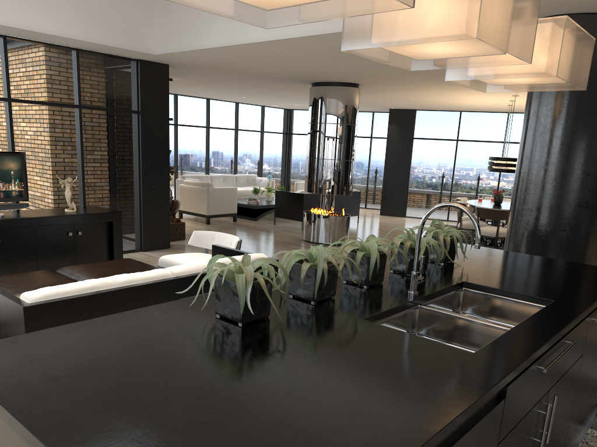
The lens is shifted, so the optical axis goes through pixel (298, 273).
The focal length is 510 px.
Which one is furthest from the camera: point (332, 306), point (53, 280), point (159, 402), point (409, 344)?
point (53, 280)

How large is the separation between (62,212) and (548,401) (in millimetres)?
5942

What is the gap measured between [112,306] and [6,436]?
2098 mm

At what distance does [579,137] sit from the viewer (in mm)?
3964

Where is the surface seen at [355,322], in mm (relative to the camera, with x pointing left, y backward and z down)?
(-207, -1853, 180)

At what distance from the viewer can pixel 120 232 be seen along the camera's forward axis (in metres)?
6.68

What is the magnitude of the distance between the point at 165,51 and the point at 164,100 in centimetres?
108

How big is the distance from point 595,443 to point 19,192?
19.9ft

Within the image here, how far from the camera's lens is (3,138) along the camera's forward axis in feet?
20.1

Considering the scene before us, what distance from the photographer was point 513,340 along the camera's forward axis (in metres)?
1.76

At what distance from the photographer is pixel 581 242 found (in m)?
4.16

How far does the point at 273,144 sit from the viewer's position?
1511cm

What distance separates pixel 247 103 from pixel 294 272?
12.8 m

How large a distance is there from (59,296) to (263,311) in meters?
1.72

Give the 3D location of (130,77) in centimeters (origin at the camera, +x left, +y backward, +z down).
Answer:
(234, -720, -273)

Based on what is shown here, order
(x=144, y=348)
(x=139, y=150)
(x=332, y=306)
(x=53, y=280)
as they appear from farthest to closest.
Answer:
(x=139, y=150), (x=53, y=280), (x=332, y=306), (x=144, y=348)

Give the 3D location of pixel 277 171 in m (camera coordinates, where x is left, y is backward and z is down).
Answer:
(0.62, -15.48, -3.04)

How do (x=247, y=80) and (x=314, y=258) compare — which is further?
(x=247, y=80)

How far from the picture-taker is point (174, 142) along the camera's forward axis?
12.6m

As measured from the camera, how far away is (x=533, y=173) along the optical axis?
13.6ft

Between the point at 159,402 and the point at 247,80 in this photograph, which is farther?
the point at 247,80

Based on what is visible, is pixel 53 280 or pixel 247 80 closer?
pixel 53 280

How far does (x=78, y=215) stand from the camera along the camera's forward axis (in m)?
6.21
